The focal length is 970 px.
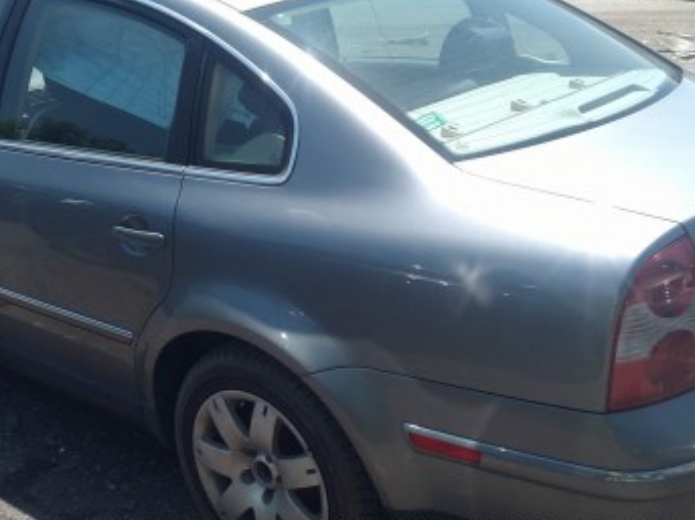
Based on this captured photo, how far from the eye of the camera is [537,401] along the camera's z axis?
2.08 metres

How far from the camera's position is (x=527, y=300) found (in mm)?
2053

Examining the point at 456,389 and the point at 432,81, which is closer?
the point at 456,389

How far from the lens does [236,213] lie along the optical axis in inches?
98.9

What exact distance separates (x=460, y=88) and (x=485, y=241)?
2.57 ft

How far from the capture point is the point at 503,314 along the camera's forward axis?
6.81 ft

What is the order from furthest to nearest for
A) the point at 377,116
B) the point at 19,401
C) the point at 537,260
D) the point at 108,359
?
the point at 19,401
the point at 108,359
the point at 377,116
the point at 537,260

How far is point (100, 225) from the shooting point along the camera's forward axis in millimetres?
2800

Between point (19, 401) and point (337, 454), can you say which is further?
point (19, 401)

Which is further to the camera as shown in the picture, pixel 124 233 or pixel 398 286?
pixel 124 233

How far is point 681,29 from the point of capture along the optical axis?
15.7 meters

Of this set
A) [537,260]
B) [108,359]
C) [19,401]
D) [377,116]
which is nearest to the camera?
[537,260]

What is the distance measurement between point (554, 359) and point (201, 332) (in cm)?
101

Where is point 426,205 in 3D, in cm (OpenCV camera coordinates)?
(18, -12, 224)

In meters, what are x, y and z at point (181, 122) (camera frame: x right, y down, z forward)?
(-0.47, -0.39, 2.72)

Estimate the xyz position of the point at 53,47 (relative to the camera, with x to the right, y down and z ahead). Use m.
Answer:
(-0.96, -0.70, 3.16)

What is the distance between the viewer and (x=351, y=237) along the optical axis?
7.53ft

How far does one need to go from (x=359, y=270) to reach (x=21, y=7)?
1732mm

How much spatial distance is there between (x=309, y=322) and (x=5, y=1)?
1.79 metres

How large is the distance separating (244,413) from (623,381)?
106 centimetres

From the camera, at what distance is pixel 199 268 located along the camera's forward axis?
8.42 ft

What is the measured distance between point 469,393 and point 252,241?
686mm

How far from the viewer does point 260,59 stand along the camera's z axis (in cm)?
257
